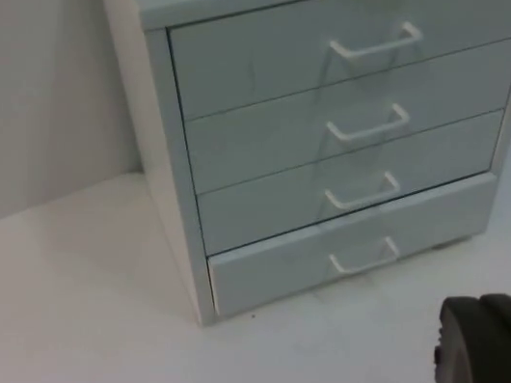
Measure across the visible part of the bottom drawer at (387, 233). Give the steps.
Physical size ≈ 31.8 cm
Endpoints: (213, 288), (493, 201)
Apparent size = √((493 − 213)² + (288 − 201)²) = 293 px
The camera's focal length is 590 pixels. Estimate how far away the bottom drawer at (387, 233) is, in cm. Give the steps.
Distance = focal length × physical size ÷ apparent size = 590 × 31.8 ÷ 293 = 64.0 cm
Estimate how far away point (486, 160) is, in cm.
61.2
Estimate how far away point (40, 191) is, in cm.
76.8
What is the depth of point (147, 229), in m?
0.731
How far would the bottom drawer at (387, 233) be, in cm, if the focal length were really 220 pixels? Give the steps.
Distance = focal length × physical size ÷ apparent size = 220 × 31.8 ÷ 293 = 23.9 cm
